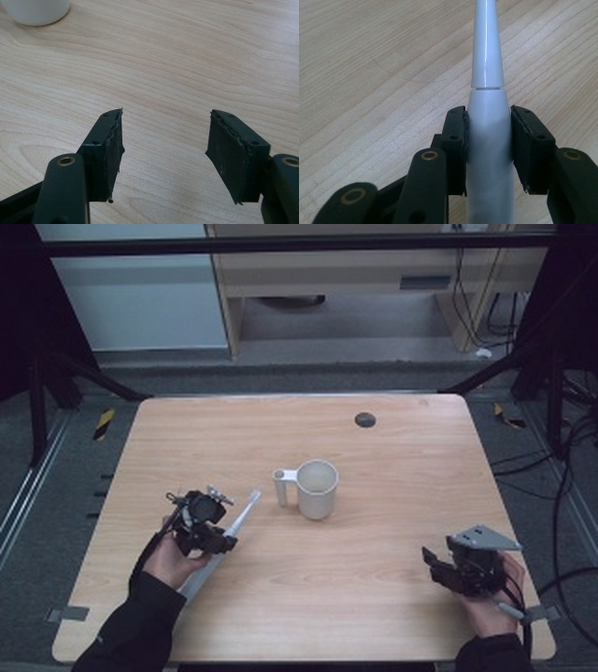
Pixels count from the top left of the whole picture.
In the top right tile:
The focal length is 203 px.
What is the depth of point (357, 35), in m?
0.148
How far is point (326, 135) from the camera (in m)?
0.138
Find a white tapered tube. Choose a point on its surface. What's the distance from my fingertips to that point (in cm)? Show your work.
Where the fingertips would meet: at (485, 123), depth ≈ 11.2 cm
White tapered tube: at (487, 70), depth ≈ 8.9 cm
Ahead = object depth - fingertip depth = 8.9 - 11.2 = -2.3 cm
Right of the fingertips ≈ -0.1 cm
Down from the fingertips ≈ -2.5 cm
Total distance = √(ahead² + right² + down²) = √((-2.3)² + (-0.1)² + (-2.5)²) = 3.4 cm
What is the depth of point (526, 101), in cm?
14.6
